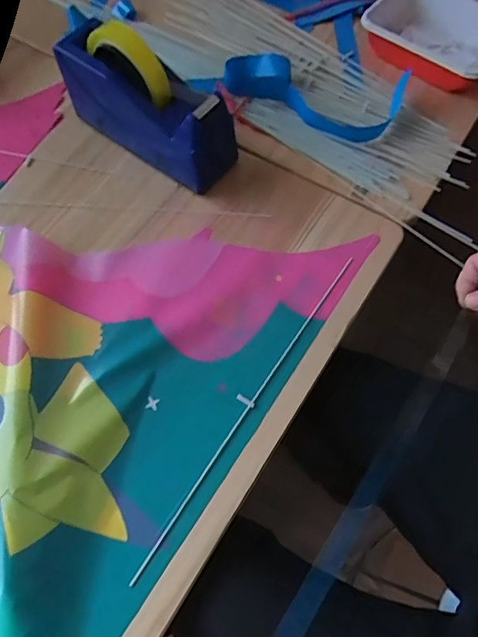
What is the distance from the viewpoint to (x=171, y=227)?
522 mm

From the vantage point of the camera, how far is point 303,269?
19.18 inches

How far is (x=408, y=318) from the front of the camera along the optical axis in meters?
0.53

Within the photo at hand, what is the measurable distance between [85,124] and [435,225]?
426 millimetres

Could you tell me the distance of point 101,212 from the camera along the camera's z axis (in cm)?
53.9

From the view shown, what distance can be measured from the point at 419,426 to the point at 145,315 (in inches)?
11.23

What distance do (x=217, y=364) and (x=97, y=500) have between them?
0.512ft

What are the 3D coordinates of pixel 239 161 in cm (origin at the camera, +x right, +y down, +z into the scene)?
(0.0, -18.1, 55.3)

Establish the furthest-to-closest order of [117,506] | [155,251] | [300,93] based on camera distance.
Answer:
1. [300,93]
2. [155,251]
3. [117,506]

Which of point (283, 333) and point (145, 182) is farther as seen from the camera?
point (145, 182)

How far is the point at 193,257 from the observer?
50.0cm

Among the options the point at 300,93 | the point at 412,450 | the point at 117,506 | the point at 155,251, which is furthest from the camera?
the point at 300,93

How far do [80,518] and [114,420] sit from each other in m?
0.08

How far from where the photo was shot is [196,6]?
661 mm

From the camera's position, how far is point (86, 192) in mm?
548

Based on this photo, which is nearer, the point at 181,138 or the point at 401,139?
the point at 181,138

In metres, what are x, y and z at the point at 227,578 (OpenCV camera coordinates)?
(-0.010, 0.241, 0.443)

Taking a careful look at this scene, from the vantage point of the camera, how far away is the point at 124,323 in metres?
0.47

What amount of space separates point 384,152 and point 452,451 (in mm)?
331

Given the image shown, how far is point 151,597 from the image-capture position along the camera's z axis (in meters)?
0.39

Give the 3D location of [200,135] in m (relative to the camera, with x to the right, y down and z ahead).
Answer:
(-0.037, -0.179, 0.468)

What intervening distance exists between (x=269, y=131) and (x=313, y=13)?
0.23 m
